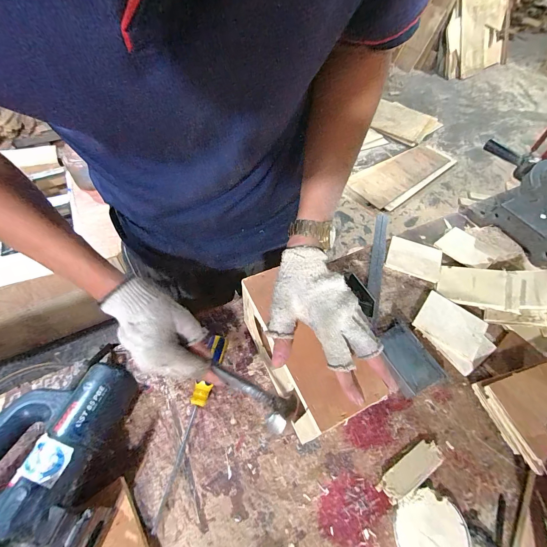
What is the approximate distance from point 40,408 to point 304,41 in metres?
0.472

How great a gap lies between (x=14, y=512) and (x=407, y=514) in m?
0.419

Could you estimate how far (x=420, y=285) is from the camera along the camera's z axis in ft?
1.743

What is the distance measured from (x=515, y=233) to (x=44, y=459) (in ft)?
2.719

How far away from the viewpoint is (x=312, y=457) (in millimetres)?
374

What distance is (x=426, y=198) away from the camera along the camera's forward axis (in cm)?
176.9

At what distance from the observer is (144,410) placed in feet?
1.313

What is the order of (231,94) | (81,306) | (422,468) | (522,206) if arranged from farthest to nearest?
(81,306) > (522,206) > (422,468) > (231,94)

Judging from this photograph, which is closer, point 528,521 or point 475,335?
point 528,521

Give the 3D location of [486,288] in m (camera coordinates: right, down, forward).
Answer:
(0.364, 0.027, 0.484)

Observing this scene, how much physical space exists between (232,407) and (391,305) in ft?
1.048

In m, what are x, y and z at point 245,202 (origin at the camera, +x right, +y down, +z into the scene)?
(-0.035, -0.087, 0.349)

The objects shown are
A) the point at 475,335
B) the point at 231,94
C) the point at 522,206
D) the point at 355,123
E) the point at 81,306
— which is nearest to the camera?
the point at 231,94

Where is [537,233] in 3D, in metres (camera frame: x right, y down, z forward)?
(0.492, -0.074, 0.527)

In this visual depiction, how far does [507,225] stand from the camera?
0.577 meters

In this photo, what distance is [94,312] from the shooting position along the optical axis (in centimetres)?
123.4

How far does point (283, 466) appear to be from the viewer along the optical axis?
36.8 centimetres

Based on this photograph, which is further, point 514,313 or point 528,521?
point 514,313

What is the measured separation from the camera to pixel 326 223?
340 millimetres

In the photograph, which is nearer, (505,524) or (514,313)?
(505,524)

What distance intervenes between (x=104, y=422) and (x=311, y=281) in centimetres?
30.4

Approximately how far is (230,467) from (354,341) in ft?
0.769

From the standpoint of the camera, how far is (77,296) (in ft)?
3.701
